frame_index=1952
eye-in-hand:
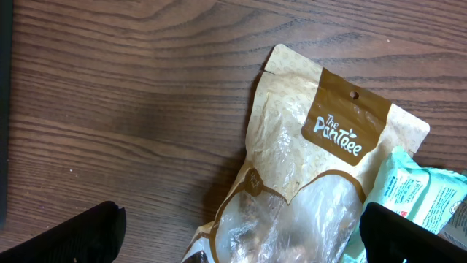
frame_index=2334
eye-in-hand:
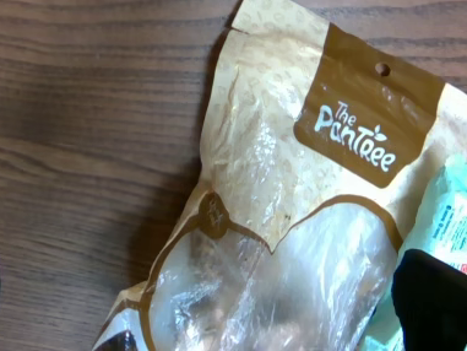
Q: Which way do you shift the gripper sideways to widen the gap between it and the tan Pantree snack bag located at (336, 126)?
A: left
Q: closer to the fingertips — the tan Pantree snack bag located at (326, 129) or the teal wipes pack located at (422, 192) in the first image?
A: tan Pantree snack bag
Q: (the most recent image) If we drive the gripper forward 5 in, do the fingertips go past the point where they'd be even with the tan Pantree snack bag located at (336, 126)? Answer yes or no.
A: yes
